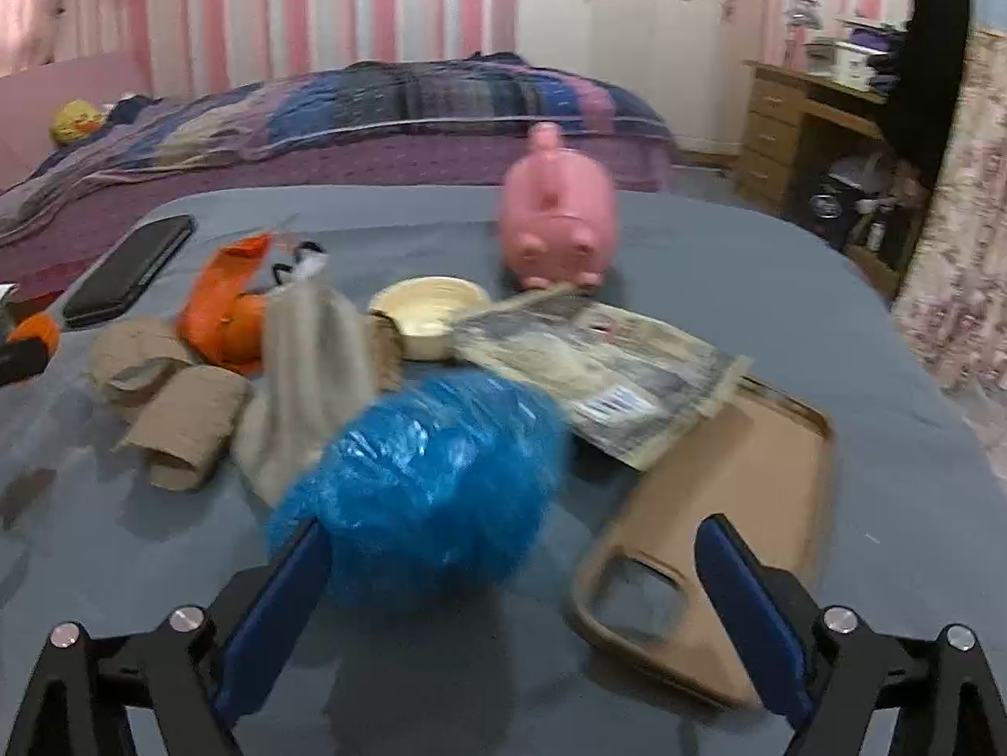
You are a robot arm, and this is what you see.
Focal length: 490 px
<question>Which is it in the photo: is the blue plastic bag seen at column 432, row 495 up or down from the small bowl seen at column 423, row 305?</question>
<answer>down</answer>
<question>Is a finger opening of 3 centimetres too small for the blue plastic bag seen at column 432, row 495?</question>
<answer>Yep.</answer>
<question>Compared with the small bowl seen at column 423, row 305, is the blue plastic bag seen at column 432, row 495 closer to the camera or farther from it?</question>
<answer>closer</answer>
